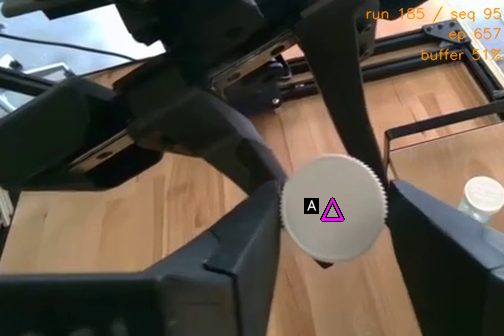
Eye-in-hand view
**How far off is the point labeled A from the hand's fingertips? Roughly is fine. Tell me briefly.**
The point labeled A is located 1 cm from the end effector's fingertips.

